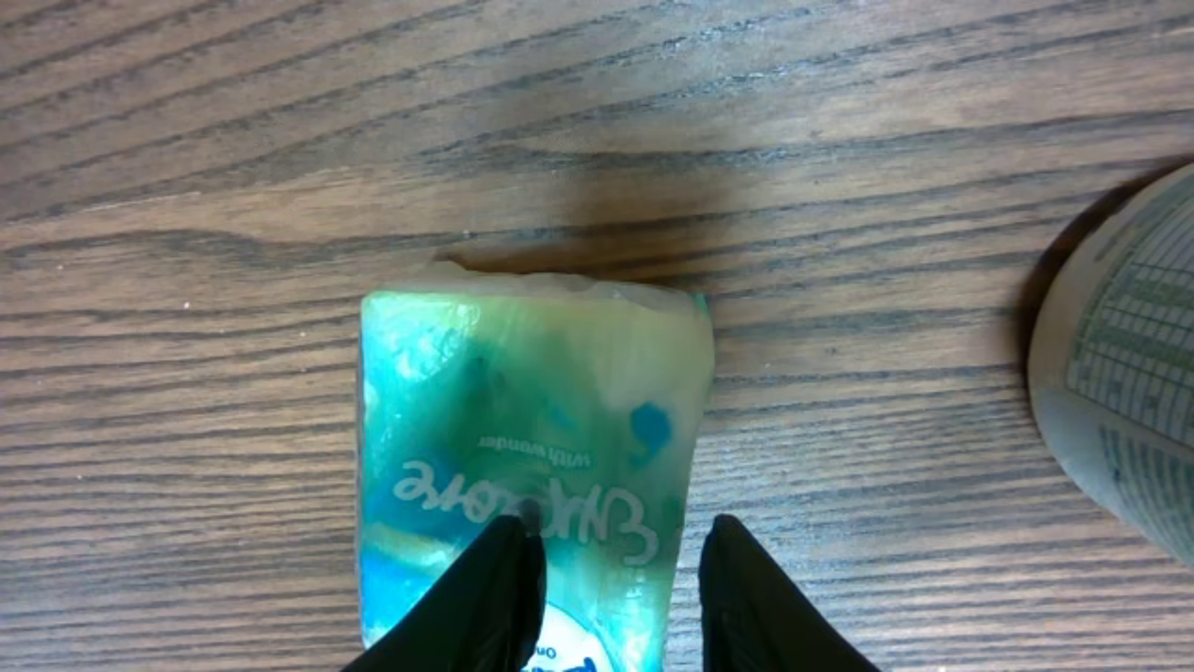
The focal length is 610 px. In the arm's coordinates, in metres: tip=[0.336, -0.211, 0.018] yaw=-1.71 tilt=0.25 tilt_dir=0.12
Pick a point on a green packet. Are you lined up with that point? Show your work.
Green packet: at (536, 374)
Spot straight below the gripper: (592, 551)
Error right in the image ≈ -0.008 m
Error up in the image ≈ 0.029 m
Image right, in the arm's axes = (cos(yaw), sin(yaw)) = (cos(-1.71), sin(-1.71)) = (-0.139, -0.990)
Image up, in the arm's axes = (-sin(yaw), cos(yaw)) = (0.990, -0.139)
Move = error right × image right + error up × image up = -0.008 × (-0.139, -0.990) + 0.029 × (0.990, -0.139) = (0.030, 0.004) m
Target = tip + move = (0.336, -0.211) + (0.030, 0.004) = (0.366, -0.207) m
Distance to move = √(0.030² + 0.004²) = 0.030 m
Lined up (within 0.02 m)? 0.030 ≥ 0.02, so no
